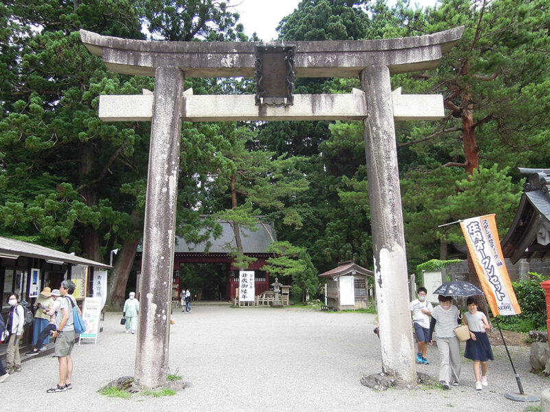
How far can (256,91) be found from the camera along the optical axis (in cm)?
622

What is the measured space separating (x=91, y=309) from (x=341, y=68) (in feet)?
26.3

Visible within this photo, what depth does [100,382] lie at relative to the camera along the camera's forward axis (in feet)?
19.8

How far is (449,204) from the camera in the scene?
9.75m

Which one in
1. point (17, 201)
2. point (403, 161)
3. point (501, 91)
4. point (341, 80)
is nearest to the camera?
point (501, 91)

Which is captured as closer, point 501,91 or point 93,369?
point 93,369

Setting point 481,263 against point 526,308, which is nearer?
point 481,263

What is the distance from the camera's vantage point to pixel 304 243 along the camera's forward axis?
2727 cm

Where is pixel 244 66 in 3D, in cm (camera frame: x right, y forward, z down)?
(-52, 639, -232)

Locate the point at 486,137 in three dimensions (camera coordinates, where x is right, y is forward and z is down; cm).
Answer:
(623, 1134, -203)

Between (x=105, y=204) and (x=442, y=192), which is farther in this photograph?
(x=105, y=204)

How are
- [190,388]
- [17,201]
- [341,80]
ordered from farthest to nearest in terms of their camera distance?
1. [17,201]
2. [341,80]
3. [190,388]

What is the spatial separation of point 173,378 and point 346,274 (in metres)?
13.9

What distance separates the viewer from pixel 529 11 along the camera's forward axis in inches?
348

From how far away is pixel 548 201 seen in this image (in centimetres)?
513

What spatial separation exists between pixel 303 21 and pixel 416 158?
12.9 meters

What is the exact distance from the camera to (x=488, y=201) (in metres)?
9.00

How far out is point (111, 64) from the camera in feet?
20.5

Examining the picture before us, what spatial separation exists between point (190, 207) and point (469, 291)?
19.8 meters

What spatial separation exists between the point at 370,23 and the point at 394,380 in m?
28.4

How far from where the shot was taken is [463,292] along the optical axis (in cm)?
567

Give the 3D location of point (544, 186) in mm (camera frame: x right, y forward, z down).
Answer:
(3626, 5167, -260)

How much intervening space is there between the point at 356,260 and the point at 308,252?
3447mm
